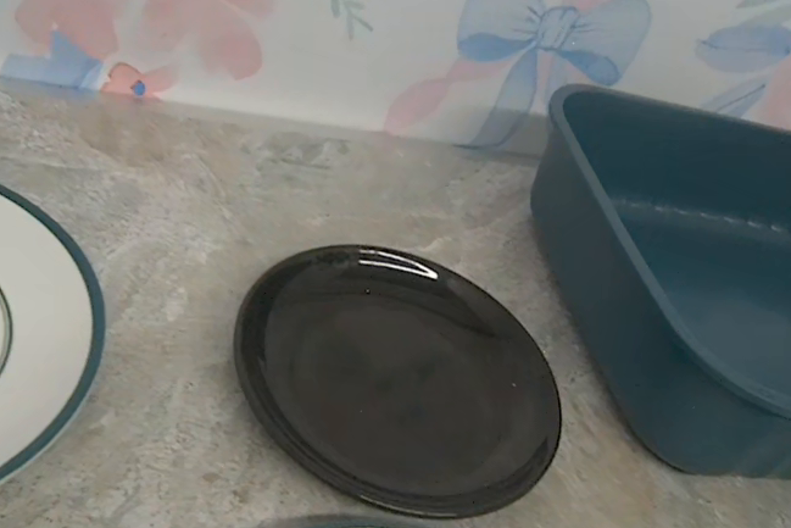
- Width of the black plate please. Measure in centimeters.
= 14.7
